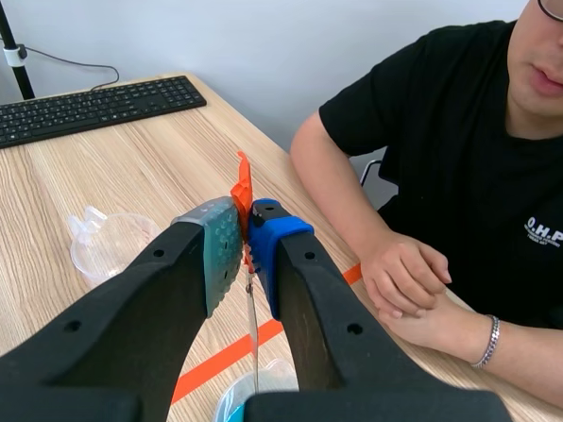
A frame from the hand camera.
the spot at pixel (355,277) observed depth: 52.3 centimeters
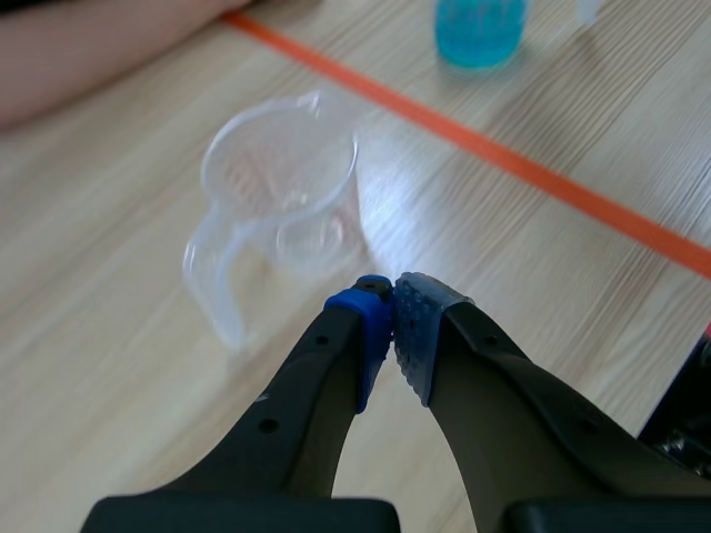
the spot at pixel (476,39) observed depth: 35.1 centimeters
